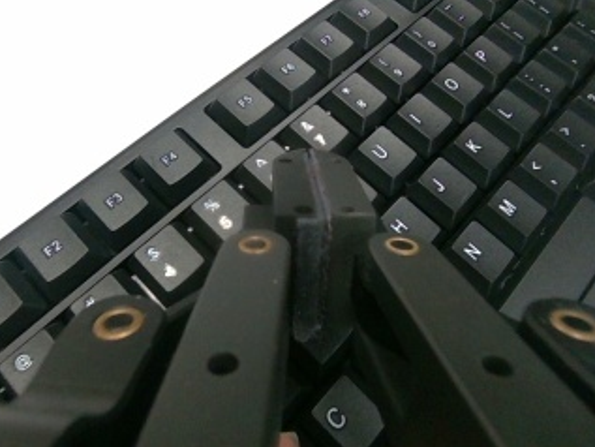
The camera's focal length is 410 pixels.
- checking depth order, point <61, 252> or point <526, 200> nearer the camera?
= point <61, 252>
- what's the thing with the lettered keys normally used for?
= It's a keyboard, used for typing text and commands into a computer.
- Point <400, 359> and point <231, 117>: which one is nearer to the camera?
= point <400, 359>
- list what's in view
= A black keyboard and the black gripper's closed jaws and linkages, with a plain white area at the upper left.
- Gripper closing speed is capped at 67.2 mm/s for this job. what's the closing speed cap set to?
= The gripper closing speed is capped at 67.2 mm/s.
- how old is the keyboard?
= Can't tell its age from the photo.
